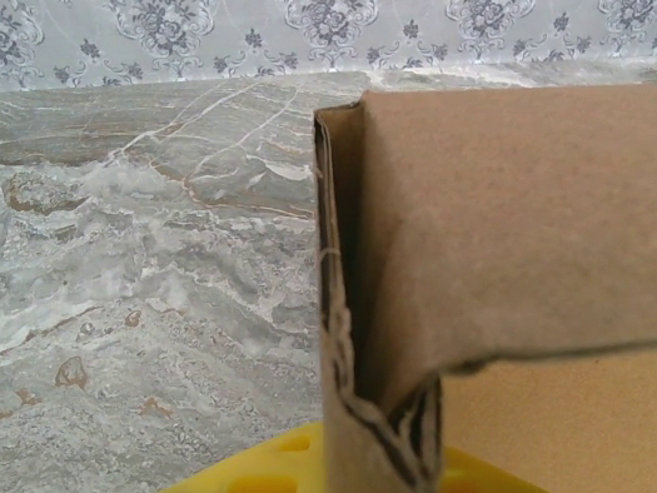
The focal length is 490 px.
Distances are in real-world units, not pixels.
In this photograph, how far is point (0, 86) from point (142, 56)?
0.11 metres

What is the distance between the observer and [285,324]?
8.98 inches

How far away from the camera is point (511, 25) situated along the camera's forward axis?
1.216 feet

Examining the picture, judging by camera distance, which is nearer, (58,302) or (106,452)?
(106,452)

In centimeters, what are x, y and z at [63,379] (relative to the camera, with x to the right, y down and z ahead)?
(-11.5, 5.8, 21.4)

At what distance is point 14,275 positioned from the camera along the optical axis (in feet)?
0.82

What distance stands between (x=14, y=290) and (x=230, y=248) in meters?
0.11

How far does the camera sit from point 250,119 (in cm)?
32.7

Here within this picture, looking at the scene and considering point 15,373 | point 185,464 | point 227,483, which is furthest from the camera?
point 15,373

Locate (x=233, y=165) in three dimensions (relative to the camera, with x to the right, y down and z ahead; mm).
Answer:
(-57, -48, 299)

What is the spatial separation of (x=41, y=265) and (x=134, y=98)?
0.473 ft

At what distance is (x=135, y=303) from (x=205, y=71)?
21.3 centimetres

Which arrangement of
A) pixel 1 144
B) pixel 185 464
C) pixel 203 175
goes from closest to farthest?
pixel 185 464
pixel 203 175
pixel 1 144

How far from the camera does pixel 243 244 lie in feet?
0.85

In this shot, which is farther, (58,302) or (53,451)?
(58,302)

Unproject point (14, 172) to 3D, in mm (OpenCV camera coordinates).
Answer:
(-188, -44, 300)

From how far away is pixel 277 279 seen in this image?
0.24 meters

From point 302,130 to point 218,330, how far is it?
0.15 metres

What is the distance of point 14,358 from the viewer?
22.1 centimetres

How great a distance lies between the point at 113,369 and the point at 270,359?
0.227 ft

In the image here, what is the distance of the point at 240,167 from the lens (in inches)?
11.74

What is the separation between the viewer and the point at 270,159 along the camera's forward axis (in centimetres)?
30.2

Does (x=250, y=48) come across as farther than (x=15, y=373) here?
Yes
